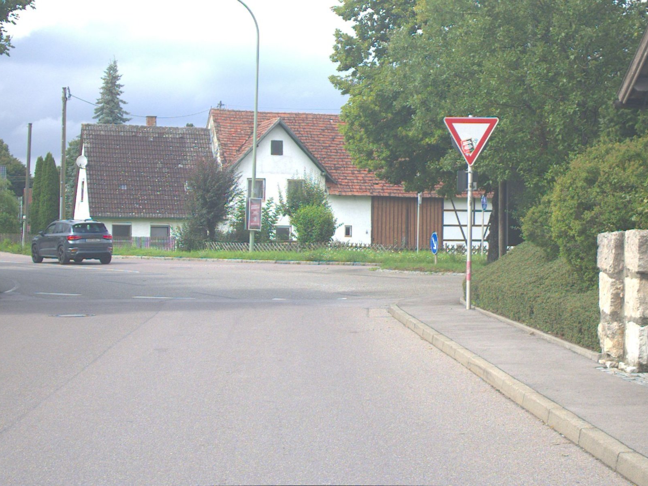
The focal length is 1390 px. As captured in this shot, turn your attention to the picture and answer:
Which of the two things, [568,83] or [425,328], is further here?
[568,83]

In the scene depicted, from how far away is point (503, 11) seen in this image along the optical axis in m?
23.3

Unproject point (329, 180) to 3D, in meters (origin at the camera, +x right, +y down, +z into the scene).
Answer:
(0.33, -3.50, 77.58)

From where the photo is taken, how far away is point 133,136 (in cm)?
7786

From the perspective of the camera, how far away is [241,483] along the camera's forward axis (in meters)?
8.15

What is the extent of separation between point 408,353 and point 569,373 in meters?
3.54

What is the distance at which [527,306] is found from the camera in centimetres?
1837

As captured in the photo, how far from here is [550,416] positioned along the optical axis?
10750mm

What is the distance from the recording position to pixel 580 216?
15.4m

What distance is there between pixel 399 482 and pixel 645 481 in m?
1.41

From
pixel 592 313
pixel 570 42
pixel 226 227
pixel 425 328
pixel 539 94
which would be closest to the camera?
pixel 592 313

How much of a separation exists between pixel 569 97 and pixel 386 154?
17.5 meters

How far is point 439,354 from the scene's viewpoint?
16106 mm

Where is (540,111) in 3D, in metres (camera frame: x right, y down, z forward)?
(3.57, -2.15, 22.94)

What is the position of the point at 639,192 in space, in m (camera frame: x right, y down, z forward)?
(3.43, -0.54, 15.15)

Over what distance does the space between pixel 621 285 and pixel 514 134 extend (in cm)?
878

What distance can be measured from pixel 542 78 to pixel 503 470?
1350cm

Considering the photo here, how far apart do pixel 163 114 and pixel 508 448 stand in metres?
71.4

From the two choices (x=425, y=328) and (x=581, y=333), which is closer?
(x=581, y=333)

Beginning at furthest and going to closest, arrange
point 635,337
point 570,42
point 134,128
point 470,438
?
point 134,128 → point 570,42 → point 635,337 → point 470,438

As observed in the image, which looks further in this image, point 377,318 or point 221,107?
point 221,107

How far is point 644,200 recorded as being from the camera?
44.9 feet

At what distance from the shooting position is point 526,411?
37.1ft
